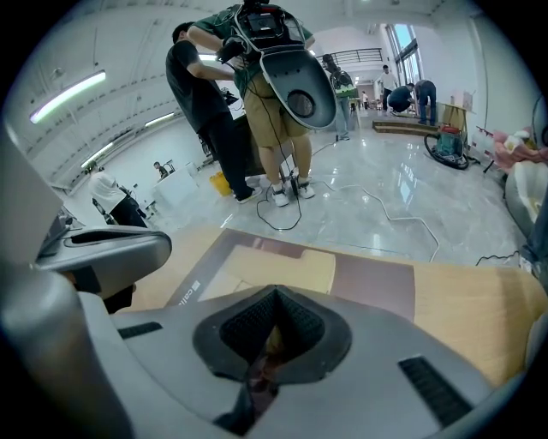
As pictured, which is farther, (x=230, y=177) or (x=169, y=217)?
(x=169, y=217)

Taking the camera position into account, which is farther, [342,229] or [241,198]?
[241,198]

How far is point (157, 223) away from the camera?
1.990 metres

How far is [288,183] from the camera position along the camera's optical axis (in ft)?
4.215

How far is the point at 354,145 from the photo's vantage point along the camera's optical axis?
1.654 meters

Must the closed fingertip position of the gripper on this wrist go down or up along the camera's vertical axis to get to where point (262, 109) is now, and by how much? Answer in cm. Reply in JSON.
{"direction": "up", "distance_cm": 69.8}

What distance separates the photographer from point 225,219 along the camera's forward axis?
46.45 inches

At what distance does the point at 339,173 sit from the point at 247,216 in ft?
3.182

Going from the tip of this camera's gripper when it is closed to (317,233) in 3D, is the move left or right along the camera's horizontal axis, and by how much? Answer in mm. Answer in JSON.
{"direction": "right", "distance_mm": 252}

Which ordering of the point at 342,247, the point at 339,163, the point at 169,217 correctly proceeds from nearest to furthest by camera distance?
1. the point at 342,247
2. the point at 339,163
3. the point at 169,217

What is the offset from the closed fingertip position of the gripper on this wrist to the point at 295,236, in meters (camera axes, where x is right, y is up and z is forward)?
(0.130, -0.045, 0.670)

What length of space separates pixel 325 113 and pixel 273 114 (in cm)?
31.0

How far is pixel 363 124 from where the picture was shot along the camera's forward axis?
236.8 cm

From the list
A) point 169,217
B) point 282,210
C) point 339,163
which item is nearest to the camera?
point 282,210

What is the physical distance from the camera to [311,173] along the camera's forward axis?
4.295 ft

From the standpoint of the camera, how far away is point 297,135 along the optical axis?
2.436 ft

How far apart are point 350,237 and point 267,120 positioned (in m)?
0.835

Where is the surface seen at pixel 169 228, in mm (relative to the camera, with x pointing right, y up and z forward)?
(-1487, -117, 1526)

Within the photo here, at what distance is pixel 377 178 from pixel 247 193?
1.200 metres

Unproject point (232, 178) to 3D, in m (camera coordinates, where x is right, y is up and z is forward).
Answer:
(-0.377, 0.362, 1.072)

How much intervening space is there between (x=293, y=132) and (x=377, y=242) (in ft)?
2.672

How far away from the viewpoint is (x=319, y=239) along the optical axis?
705mm

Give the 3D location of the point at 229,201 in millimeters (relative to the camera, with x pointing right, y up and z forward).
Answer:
(-519, 207, 1417)

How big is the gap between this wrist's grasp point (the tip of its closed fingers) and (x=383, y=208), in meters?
0.934

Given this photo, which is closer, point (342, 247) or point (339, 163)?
point (342, 247)

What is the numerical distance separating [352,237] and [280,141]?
0.748 meters

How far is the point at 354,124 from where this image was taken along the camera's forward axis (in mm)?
2299
